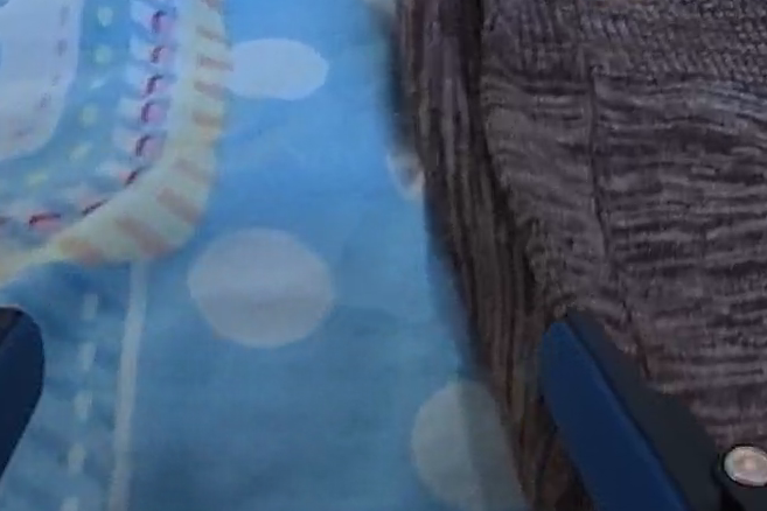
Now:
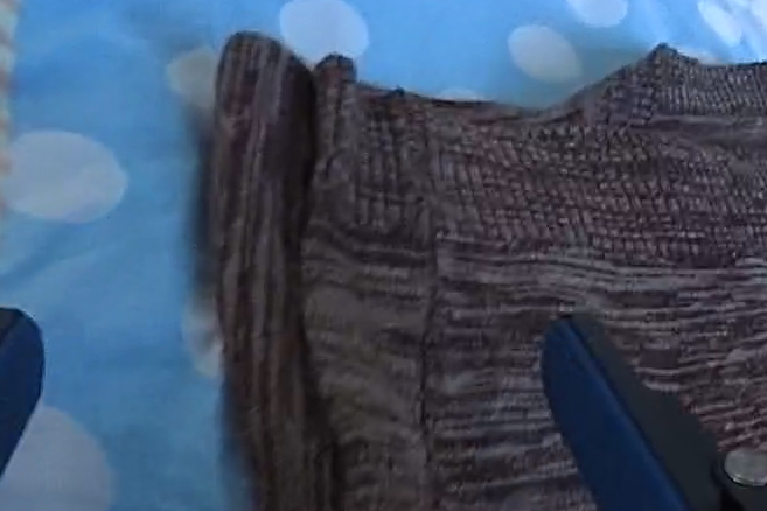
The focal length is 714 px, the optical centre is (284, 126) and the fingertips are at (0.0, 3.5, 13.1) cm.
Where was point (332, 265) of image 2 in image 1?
[504, 93]
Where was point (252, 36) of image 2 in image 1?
out of view
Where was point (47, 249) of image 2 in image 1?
[266, 119]
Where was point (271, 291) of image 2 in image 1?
[457, 122]
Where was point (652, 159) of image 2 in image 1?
out of view
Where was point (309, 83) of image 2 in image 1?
out of view
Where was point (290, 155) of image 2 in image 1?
[462, 23]
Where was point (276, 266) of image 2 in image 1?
[459, 103]
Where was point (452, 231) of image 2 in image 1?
[606, 68]
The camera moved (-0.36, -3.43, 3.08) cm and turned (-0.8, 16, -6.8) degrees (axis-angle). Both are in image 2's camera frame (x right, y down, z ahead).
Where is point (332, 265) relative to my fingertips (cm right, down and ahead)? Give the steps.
Same point in image 1: (504, 93)
Lens distortion: small
Corrected for the turn = (504, 93) rotated by (0.8, -16, 6.8) degrees = (301, 98)
Shift in y = 98 - 265 = -167 px
Pixels from centre = 98 - 126 = -28 px
Depth = (focal length * move down - pixels from centre * move ahead) / shift = (714 * (-3.43) - (-28) * 3.08) / (-167) = (-2449.02 - (-86.24)) / (-167) = -2362.78 / (-167) = 14.1 cm
Right of the camera = (x - centre x) * depth / focal length = (332 - 284) * 14.1 / 714 = 0.9 cm
Down from the camera = (y - centre y) * depth / focal length = (265 - 126) * 14.1 / 714 = 2.7 cm
From the fingertips = (right, down, depth) - fingertips = (0.9, 2.7, 14.1) - (0.0, 3.5, 13.1) = (0.9, -0.8, 1.0) cm
Would the fingertips close on that exact spot? maybe
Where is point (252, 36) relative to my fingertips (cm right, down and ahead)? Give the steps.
Same point in image 1: out of view, so can't triangulate
Estimated depth ≈ 16.8 cm
Right of the camera = (x - centre x) * depth / focal length = (252 - 284) * 16.8 / 714 = -0.8 cm
Down from the camera = (y - centre y) * depth / focal length = (36 - 126) * 16.8 / 714 = -2.1 cm
From the fingertips = (right, down, depth) - fingertips = (-0.8, -2.1, 16.8) - (0.0, 3.5, 13.1) = (-0.8, -5.6, 3.7) cm
Would the fingertips close on that exact spot? no
